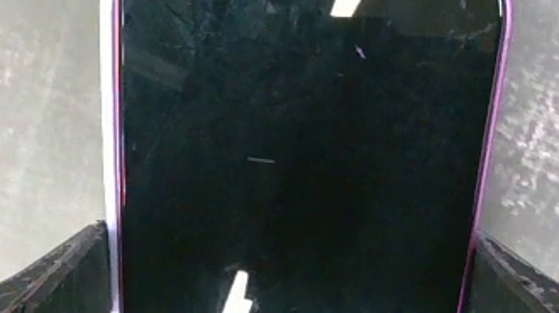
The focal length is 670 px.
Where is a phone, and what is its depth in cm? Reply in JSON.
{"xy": [298, 82], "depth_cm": 12.5}
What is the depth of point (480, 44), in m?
0.122
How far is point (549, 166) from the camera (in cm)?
14.6
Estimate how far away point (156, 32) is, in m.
0.123
